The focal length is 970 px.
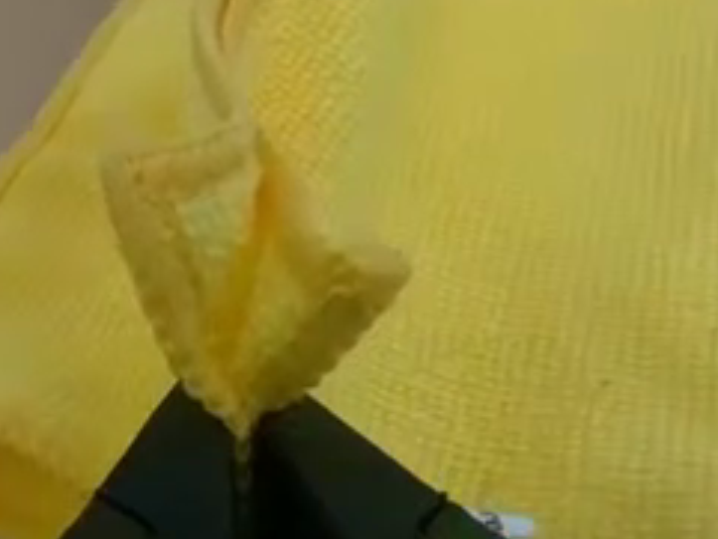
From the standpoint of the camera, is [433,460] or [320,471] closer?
[320,471]

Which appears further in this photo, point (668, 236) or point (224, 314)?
point (668, 236)

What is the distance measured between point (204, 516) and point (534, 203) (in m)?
0.093

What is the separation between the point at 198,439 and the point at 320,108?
61mm

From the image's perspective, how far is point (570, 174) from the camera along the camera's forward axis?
156 millimetres

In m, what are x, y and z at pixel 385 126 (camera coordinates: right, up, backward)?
(0.003, 0.022, -0.150)

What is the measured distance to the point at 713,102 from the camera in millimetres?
165

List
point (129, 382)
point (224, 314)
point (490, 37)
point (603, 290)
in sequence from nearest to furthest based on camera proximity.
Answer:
point (224, 314) → point (129, 382) → point (603, 290) → point (490, 37)

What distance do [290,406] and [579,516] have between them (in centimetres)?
4.2

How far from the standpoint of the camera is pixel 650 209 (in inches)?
5.98

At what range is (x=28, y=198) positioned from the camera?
0.149 metres

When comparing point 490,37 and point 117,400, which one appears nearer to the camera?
point 117,400

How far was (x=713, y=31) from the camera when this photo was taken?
0.175 metres

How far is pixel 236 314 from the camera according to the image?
0.325ft

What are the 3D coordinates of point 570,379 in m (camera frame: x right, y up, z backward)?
(0.026, -0.014, -0.133)

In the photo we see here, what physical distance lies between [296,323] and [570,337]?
5.3cm

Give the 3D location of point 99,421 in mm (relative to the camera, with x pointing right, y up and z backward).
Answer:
(-32, -19, -116)

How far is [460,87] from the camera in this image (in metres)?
0.166

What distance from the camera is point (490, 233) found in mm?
147

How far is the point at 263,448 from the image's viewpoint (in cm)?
8.7

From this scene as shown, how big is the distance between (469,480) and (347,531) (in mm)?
51

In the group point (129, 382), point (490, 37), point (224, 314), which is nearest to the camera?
point (224, 314)

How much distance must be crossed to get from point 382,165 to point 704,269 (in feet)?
0.149
